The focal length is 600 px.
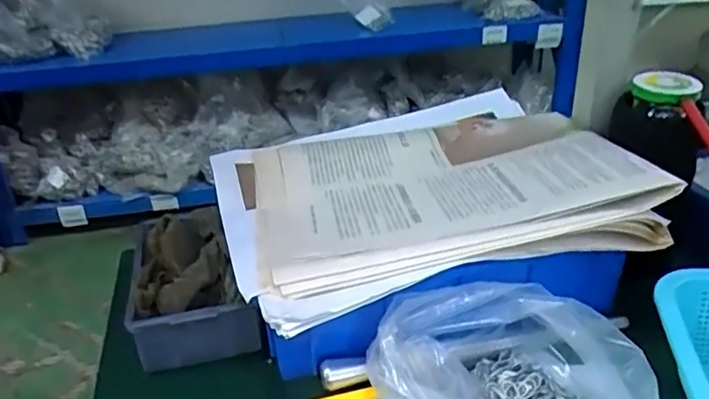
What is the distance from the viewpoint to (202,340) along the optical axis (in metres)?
0.444

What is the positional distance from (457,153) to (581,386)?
0.673 feet

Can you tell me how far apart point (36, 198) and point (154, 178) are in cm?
63.6

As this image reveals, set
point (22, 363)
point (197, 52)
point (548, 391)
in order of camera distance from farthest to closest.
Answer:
point (197, 52) → point (22, 363) → point (548, 391)

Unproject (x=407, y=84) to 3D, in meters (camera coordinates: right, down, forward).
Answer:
(0.164, -0.359, 1.867)

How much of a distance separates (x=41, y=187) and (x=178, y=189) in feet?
2.397

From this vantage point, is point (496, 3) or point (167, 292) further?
point (496, 3)

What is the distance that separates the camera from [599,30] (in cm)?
45.8

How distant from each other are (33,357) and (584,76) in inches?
66.23

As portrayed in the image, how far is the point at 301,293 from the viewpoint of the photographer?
36.7 cm

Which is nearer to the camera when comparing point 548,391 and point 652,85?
point 548,391

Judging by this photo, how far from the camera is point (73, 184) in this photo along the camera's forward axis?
8.572 feet

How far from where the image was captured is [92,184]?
2598mm

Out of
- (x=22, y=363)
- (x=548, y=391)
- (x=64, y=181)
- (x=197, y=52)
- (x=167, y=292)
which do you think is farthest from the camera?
(x=64, y=181)

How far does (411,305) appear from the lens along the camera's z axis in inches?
15.27

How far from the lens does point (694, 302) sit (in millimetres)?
400

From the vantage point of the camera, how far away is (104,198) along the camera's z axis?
8.227 feet

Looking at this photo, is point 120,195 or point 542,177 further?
point 120,195

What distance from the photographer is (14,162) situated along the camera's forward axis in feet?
8.519

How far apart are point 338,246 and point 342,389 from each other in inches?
4.19

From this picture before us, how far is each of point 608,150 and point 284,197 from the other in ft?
0.802

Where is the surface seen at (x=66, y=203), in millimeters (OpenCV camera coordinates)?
(-1209, 16, 2515)

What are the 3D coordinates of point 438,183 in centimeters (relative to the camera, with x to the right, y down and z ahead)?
(6.3, -1.2, 45.1)
